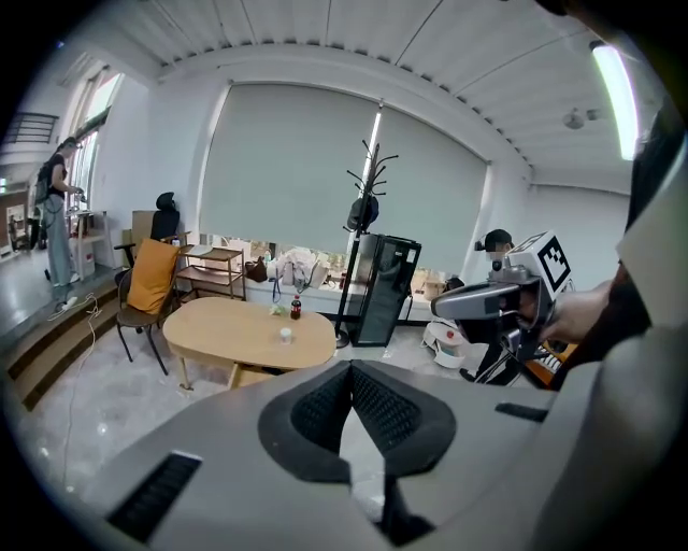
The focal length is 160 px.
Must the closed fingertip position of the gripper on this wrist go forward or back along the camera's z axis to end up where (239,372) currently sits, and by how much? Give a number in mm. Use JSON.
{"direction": "forward", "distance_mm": 506}

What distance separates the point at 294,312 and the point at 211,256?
2.950ft

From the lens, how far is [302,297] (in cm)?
169.6

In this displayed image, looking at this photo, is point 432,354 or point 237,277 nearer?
point 237,277

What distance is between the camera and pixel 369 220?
120.4 centimetres

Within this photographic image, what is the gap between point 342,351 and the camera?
143.1 centimetres

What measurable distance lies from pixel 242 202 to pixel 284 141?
0.781 metres

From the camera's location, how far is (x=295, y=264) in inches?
62.33

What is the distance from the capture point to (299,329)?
3.005 feet

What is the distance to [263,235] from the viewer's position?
5.331ft

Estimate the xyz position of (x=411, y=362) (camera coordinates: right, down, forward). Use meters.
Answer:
(0.636, 0.846, 1.426)

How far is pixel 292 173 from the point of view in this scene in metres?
1.466

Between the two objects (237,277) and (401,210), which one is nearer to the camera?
(237,277)

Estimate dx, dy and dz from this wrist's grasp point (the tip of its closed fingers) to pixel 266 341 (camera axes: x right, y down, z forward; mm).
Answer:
(-421, 285, 644)

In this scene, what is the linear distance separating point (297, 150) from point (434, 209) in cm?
169.4

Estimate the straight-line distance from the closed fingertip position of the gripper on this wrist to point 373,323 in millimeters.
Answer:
1415

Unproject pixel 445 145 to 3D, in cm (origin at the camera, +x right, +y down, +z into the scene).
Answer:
(123.2, -162.1, 150.7)

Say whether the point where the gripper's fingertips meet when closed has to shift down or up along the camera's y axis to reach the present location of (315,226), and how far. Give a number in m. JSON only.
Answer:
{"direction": "up", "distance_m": 0.584}

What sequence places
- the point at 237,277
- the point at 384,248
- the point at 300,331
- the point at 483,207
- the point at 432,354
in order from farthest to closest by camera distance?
the point at 483,207 > the point at 432,354 > the point at 237,277 > the point at 384,248 > the point at 300,331

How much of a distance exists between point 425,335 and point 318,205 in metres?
1.869

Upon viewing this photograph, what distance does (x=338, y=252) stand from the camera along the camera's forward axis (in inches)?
71.10

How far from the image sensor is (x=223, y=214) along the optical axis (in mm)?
1476

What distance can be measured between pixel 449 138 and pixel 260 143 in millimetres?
2240

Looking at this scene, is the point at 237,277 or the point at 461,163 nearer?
the point at 237,277

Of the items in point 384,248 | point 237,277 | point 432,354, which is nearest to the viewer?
point 384,248

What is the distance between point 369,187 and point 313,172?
73.5cm

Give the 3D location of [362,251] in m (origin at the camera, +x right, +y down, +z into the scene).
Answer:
(0.161, -0.242, 1.564)
